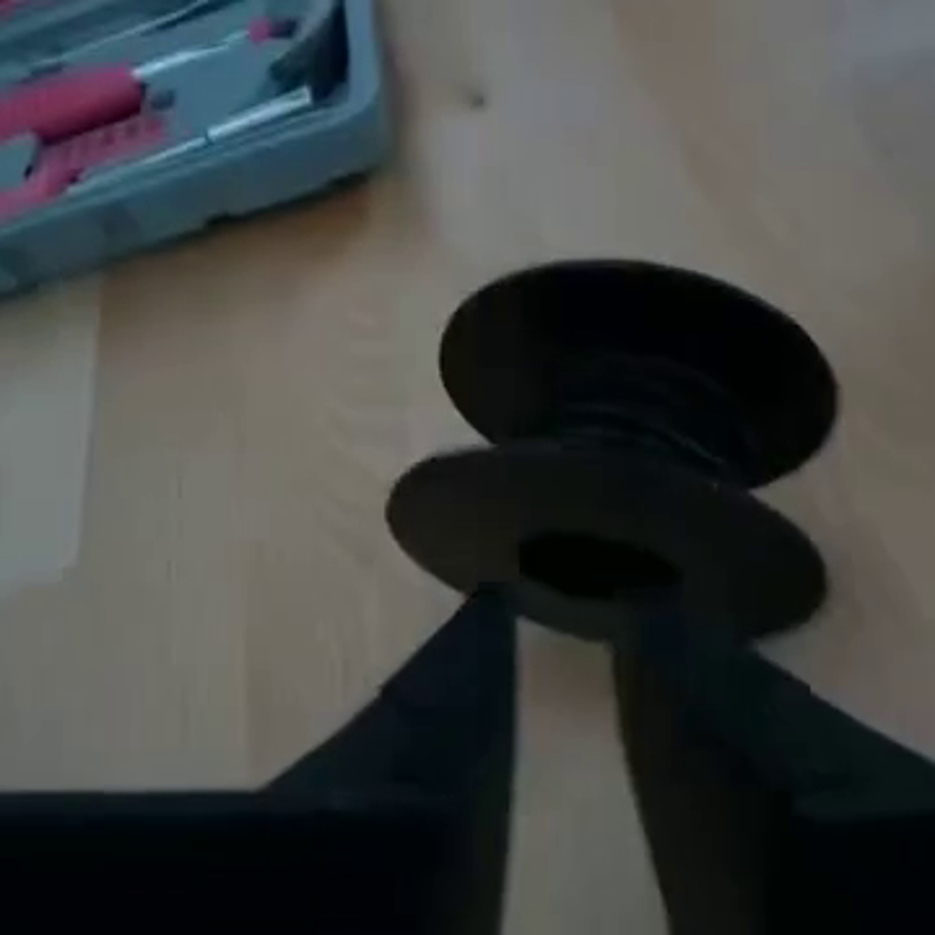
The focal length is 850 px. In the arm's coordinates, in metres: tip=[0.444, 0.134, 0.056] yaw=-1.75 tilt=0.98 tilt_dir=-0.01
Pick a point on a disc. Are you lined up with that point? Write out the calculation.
Disc: pixel (572, 307)
Going straight down, the gripper lands at: (621, 742)
Gap right in the image ≈ 0.004 m
Gap up in the image ≈ 0.042 m
Image right, in the arm's axes = (cos(yaw), sin(yaw)) = (cos(-1.75), sin(-1.75)) = (-0.178, -0.984)
Image up, in the arm's axes = (-sin(yaw), cos(yaw)) = (0.984, -0.178)
Move = gap right × image right + gap up × image up = 0.004 × (-0.178, -0.984) + 0.042 × (0.984, -0.178) = (0.041, -0.011) m
New position = tip + move = (0.444, 0.134) + (0.041, -0.011) = (0.485, 0.123) m
Length of the move = √(0.041² + (-0.011)²) = 0.042 m
Lined up (within 0.02 m)? 0.042 ≥ 0.02, so no
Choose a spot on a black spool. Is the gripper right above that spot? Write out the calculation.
Black spool: pixel (642, 385)
Going straight down, the gripper lands at: (621, 742)
Gap right in the image ≈ 0.014 m
Gap up in the image ≈ 0.032 m
Image right, in the arm's axes = (cos(yaw), sin(yaw)) = (cos(-1.75), sin(-1.75)) = (-0.178, -0.984)
Image up, in the arm's axes = (-sin(yaw), cos(yaw)) = (0.984, -0.178)
Move = gap right × image right + gap up × image up = 0.014 × (-0.178, -0.984) + 0.032 × (0.984, -0.178) = (0.029, -0.019) m
New position = tip + move = (0.444, 0.134) + (0.029, -0.019) = (0.473, 0.115) m
Length of the move = √(0.029² + (-0.019)²) = 0.035 m
Lined up (within 0.02 m)? 0.035 ≥ 0.02, so no
